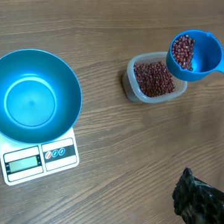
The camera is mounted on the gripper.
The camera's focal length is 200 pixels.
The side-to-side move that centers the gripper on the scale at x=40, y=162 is 87 mm to the left.
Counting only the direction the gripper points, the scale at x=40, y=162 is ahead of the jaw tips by 246 mm.
